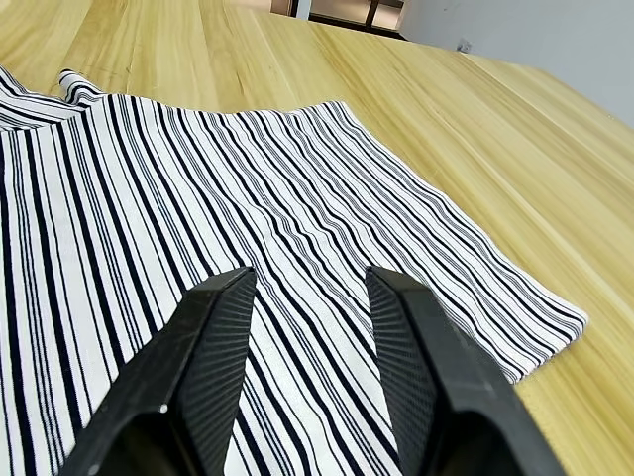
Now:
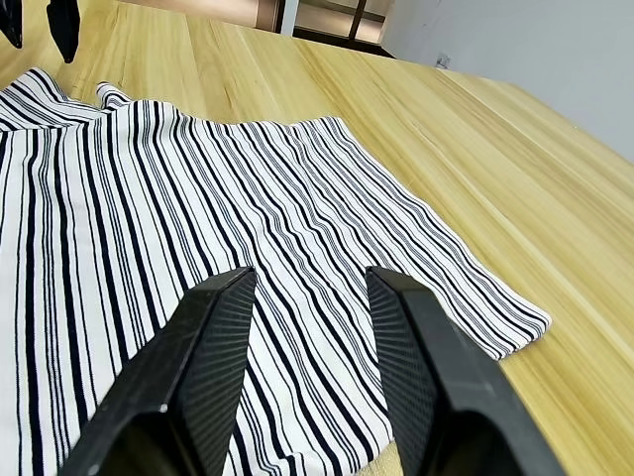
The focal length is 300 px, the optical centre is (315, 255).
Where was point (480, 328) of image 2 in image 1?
[514, 331]
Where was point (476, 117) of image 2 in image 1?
[504, 104]
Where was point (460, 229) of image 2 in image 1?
[489, 225]
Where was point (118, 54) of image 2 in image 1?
[128, 39]
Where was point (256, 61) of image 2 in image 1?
[270, 46]
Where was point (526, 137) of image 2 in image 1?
[557, 126]
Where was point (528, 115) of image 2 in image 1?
[558, 103]
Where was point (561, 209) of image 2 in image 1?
[597, 204]
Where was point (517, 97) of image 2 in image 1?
[546, 84]
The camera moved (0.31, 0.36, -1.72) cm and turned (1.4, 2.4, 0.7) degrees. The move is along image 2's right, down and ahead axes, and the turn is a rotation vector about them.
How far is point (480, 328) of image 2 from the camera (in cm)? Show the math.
In image 1: (514, 331)
Lens distortion: small
Without the rotation = (514, 331) rotated by (-1.4, -2.4, -0.7) degrees = (498, 334)
Shift in x = 498 - 480 = 18 px
Pixels from centre = 498 - 315 = 183 px
Depth = (focal length * move right - pixels from centre * move ahead) / shift = (300 * 0.31 - 183 * (-1.72)) / 18 = (93 - (-314.76)) / 18 = 407.76 / 18 = 22.7 cm
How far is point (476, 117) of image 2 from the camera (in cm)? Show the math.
In image 1: (504, 104)
Lens distortion: small
Without the rotation = (504, 104) rotated by (-1.4, -2.4, -0.7) degrees = (483, 115)
Shift in x = 483 - 476 = 7 px, too small to triangulate
Estimated depth ≈ 56.7 cm
